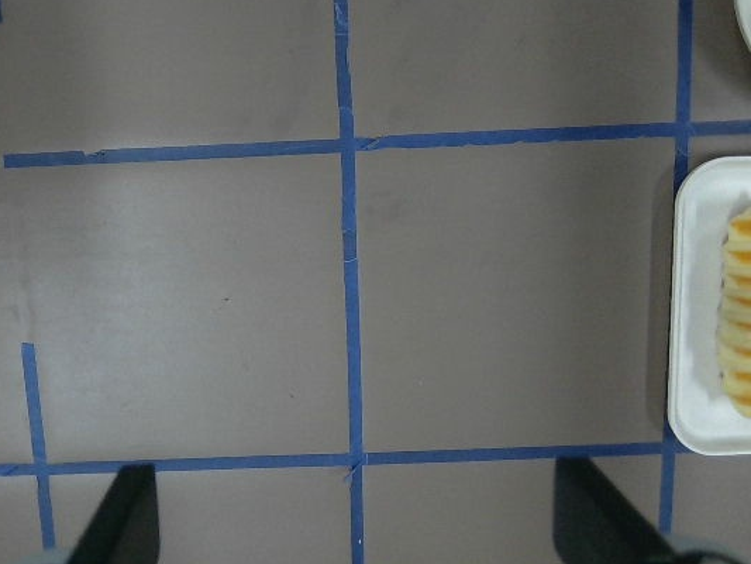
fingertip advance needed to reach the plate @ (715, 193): 12.5 in
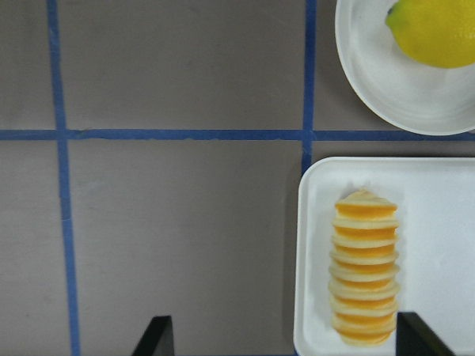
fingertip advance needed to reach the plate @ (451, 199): 8.5 in
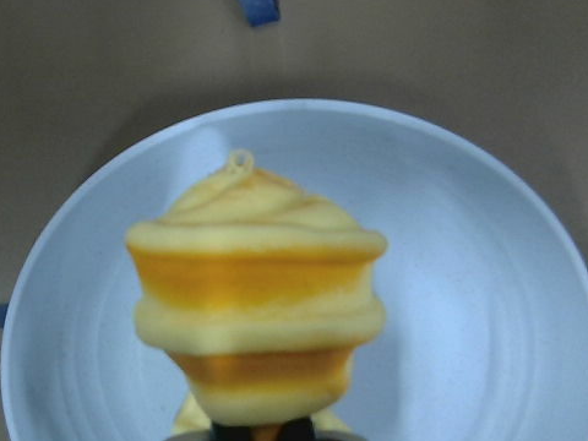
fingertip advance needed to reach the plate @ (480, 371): 1.6 in
